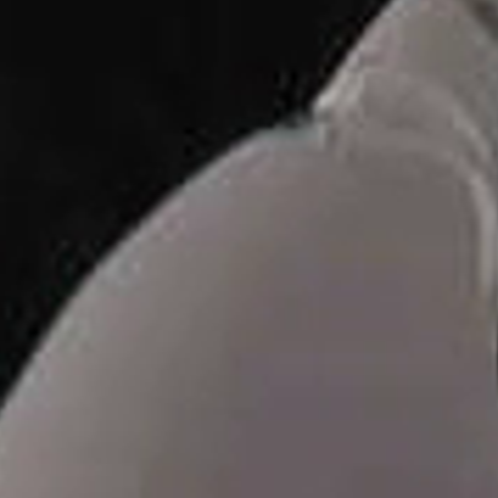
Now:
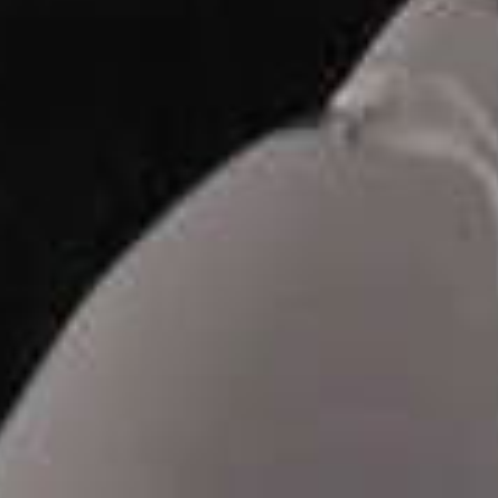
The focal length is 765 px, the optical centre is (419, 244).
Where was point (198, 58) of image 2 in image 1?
[218, 21]
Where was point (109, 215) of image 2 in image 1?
[126, 169]
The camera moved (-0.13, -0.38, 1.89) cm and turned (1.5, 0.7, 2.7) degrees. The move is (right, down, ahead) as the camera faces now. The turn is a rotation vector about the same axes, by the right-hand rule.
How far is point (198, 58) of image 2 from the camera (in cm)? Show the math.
In image 1: (218, 21)
Lens distortion: too large to triangulate
Depth: about 72.0 cm
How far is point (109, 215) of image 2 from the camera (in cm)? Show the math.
In image 1: (126, 169)
Lens distortion: too large to triangulate
Depth: about 69.1 cm
